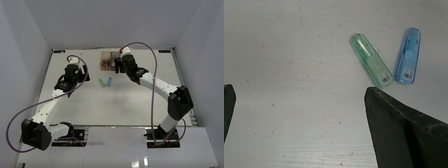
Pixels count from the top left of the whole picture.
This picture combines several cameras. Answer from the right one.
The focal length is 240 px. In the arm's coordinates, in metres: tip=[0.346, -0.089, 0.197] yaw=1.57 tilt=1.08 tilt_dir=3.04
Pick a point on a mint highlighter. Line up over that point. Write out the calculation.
Mint highlighter: at (372, 60)
Where the gripper would land: (281, 100)
Gap right in the picture ≈ 0.126 m
Gap up in the picture ≈ 0.055 m
Picture right, in the arm's axes = (cos(yaw), sin(yaw)) = (cos(1.57), sin(1.57)) = (0.001, 1.000)
Picture up, in the arm's axes = (-sin(yaw), cos(yaw)) = (-1.000, 0.001)
Move = gap right * picture right + gap up * picture up = 0.126 * (0.001, 1.000) + 0.055 * (-1.000, 0.001) = (-0.055, 0.126) m
New position = tip + move = (0.346, -0.089) + (-0.055, 0.126) = (0.291, 0.037) m
Distance to move = sqrt((-0.055)^2 + 0.126^2) = 0.137 m
Lined up before the move (within 0.02 m)? 0.137 >= 0.02, so no
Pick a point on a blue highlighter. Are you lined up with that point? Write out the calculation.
Blue highlighter: at (409, 55)
Where the gripper would land: (281, 100)
Gap right in the picture ≈ 0.182 m
Gap up in the picture ≈ 0.065 m
Picture right, in the arm's axes = (cos(yaw), sin(yaw)) = (cos(1.57), sin(1.57)) = (0.001, 1.000)
Picture up, in the arm's axes = (-sin(yaw), cos(yaw)) = (-1.000, 0.001)
Move = gap right * picture right + gap up * picture up = 0.182 * (0.001, 1.000) + 0.065 * (-1.000, 0.001) = (-0.065, 0.182) m
New position = tip + move = (0.346, -0.089) + (-0.065, 0.182) = (0.281, 0.093) m
Distance to move = sqrt((-0.065)^2 + 0.182^2) = 0.193 m
Lined up (within 0.02 m)? 0.193 >= 0.02, so no
